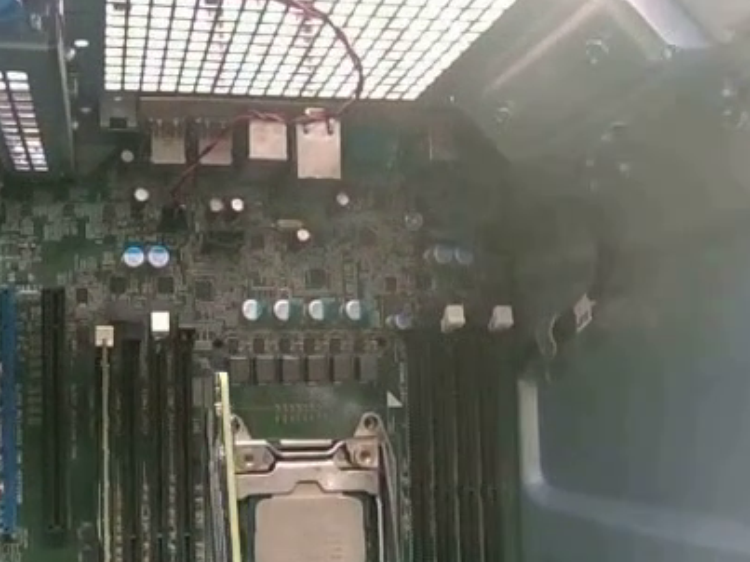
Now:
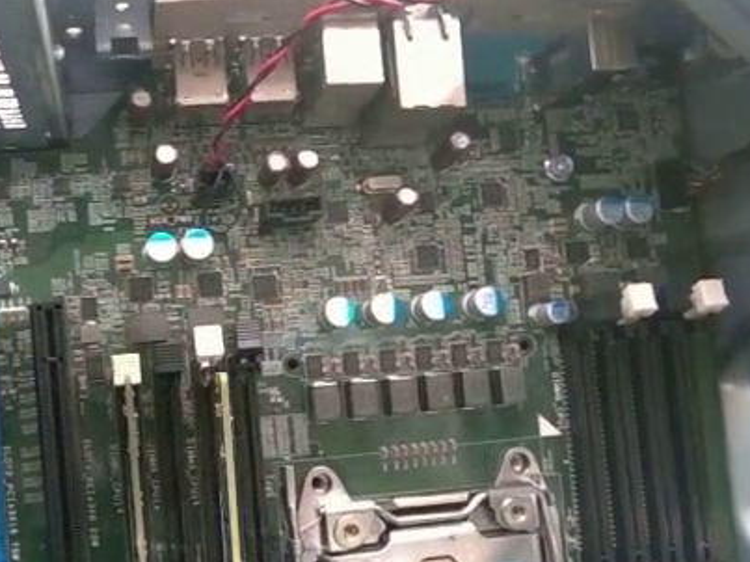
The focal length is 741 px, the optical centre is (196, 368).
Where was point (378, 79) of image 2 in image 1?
[284, 157]
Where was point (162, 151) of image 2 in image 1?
[139, 192]
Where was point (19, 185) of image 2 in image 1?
[39, 207]
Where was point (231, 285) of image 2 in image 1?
[180, 286]
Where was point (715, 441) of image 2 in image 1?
[510, 419]
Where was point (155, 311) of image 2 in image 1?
[126, 301]
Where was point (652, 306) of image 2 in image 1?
[461, 320]
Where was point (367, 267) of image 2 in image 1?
[275, 281]
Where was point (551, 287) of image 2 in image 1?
[403, 304]
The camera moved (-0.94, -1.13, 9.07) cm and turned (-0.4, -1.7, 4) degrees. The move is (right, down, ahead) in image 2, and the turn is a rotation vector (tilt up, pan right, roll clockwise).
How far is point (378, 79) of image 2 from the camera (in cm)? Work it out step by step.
In image 1: (284, 157)
Lens distortion: small
With the camera's turn undone = (284, 157) rotated by (0.4, 1.7, -4) degrees = (291, 144)
Disparity in x = 291 - 378 = -87 px
Pixels from centre = 291 - 196 = 95 px
Depth = (focal length * move right - pixels from centre * move ahead) / disparity = (741 * (-0.94) - 95 * 9.07) / (-87) = (-696.54 - 861.65) / (-87) = -1558.19 / (-87) = 17.9 cm
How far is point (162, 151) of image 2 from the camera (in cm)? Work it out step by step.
In image 1: (139, 192)
Lens distortion: small
With the camera's turn undone = (139, 192) rotated by (0.4, 1.7, -4) degrees = (149, 191)
Disparity in y = 191 - 151 = 40 px
Pixels from centre = 191 - 368 = -177 px
Depth = (focal length * move down - pixels from centre * move ahead) / disparity = (741 * (-1.13) - (-177) * 9.07) / 40 = (-837.33 - (-1605.39)) / 40 = 768.06 / 40 = 19.2 cm
